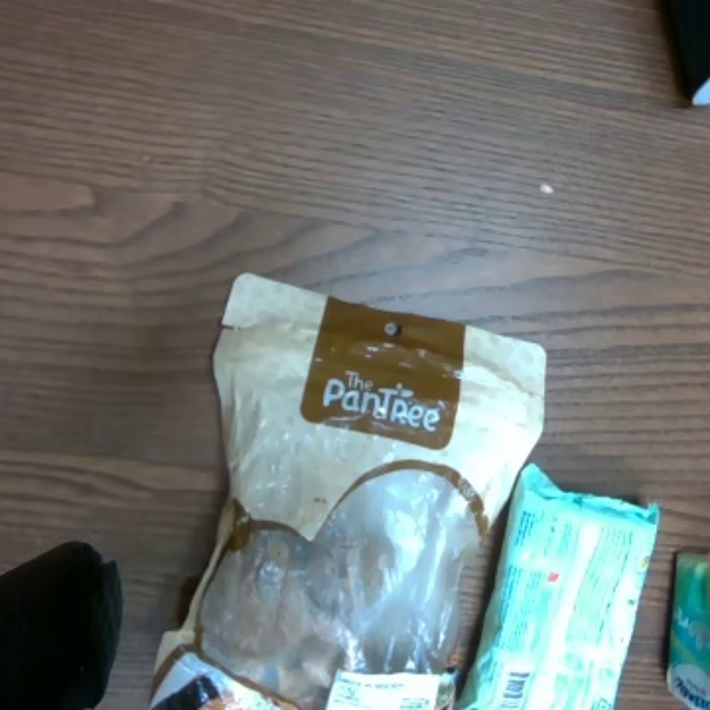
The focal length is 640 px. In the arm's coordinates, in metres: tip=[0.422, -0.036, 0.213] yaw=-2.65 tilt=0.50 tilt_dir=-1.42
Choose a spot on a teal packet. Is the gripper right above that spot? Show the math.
Teal packet: at (578, 549)
Where the gripper would land: (334, 438)
Offset right in the picture ≈ 0.116 m
Offset up in the picture ≈ -0.054 m
Picture right, in the arm's axes = (cos(yaw), sin(yaw)) = (cos(-2.65), sin(-2.65)) = (-0.882, -0.472)
Picture up, in the arm's axes = (-sin(yaw), cos(yaw)) = (0.472, -0.882)
Move = offset right × picture right + offset up × picture up = 0.116 × (-0.882, -0.472) + (-0.054) × (0.472, -0.882) = (-0.128, -0.007) m
Goal = tip + move = (0.422, -0.036) + (-0.128, -0.007) = (0.294, -0.043) m
Distance to move = √((-0.128)² + (-0.007)²) = 0.128 m
Lined up (within 0.02 m)? 0.128 ≥ 0.02, so no
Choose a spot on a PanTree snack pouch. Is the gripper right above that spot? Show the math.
PanTree snack pouch: at (385, 403)
Where the gripper would land: (334, 438)
Offset right in the picture ≈ 0.023 m
Offset up in the picture ≈ 0.015 m
Picture right, in the arm's axes = (cos(yaw), sin(yaw)) = (cos(-2.65), sin(-2.65)) = (-0.882, -0.472)
Picture up, in the arm's axes = (-sin(yaw), cos(yaw)) = (0.472, -0.882)
Move = offset right × picture right + offset up × picture up = 0.023 × (-0.882, -0.472) + 0.015 × (0.472, -0.882) = (-0.013, -0.024) m
Goal = tip + move = (0.422, -0.036) + (-0.013, -0.024) = (0.409, -0.060) m
Distance to move = √((-0.013)² + (-0.024)²) = 0.027 m
Lined up (within 0.02 m)? 0.027 ≥ 0.02, so no
